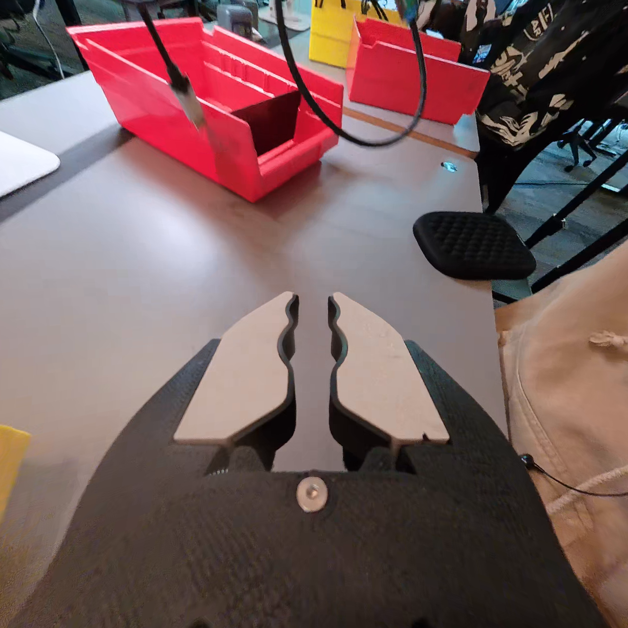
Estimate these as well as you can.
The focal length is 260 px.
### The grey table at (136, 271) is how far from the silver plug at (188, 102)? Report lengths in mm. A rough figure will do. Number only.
178

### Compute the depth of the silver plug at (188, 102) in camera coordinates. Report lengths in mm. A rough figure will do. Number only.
262

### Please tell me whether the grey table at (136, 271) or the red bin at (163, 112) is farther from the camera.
red bin

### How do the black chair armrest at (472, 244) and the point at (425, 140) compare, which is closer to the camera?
black chair armrest at (472, 244)

